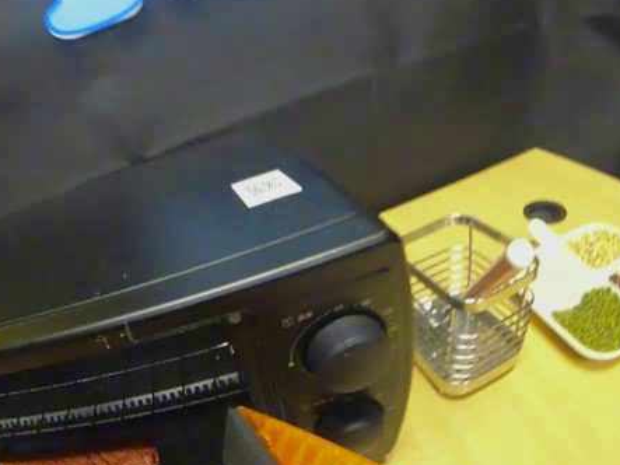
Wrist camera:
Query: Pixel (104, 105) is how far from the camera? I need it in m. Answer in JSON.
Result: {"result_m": 0.438}
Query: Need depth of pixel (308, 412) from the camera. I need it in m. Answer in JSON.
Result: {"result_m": 0.208}
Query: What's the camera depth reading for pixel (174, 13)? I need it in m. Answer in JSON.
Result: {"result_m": 0.428}
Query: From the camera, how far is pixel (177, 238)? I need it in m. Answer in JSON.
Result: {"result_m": 0.210}
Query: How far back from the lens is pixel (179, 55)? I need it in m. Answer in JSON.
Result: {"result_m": 0.447}
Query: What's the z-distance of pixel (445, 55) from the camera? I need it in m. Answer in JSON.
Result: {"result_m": 0.549}
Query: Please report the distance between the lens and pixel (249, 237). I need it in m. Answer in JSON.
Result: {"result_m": 0.195}
